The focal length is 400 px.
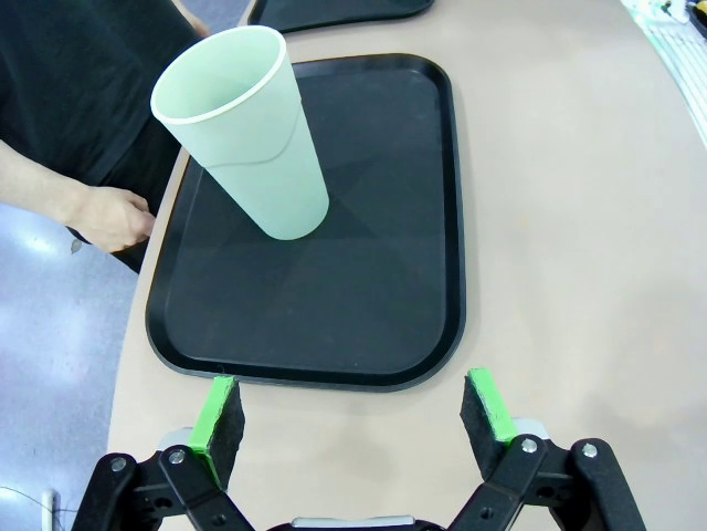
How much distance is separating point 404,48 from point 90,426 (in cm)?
163.3

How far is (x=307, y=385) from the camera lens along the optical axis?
272 millimetres

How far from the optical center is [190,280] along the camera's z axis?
33.9 cm

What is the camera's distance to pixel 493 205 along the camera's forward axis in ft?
1.045

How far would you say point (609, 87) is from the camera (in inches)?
13.77

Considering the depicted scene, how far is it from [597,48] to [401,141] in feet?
1.000

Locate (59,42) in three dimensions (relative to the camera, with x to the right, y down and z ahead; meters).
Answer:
(-0.348, -0.273, 0.323)

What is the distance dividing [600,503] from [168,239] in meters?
0.378

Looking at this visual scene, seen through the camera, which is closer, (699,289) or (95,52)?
(699,289)

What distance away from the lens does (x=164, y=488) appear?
0.279 ft

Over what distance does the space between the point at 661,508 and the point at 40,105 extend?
0.730 metres

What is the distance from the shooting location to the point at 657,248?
0.908 ft

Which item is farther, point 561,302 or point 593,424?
point 561,302

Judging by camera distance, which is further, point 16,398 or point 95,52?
point 16,398

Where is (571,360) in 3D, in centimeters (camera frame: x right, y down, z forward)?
(16.1, 6.4, 26.0)

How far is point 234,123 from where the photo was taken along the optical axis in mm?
196

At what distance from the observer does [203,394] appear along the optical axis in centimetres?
29.9

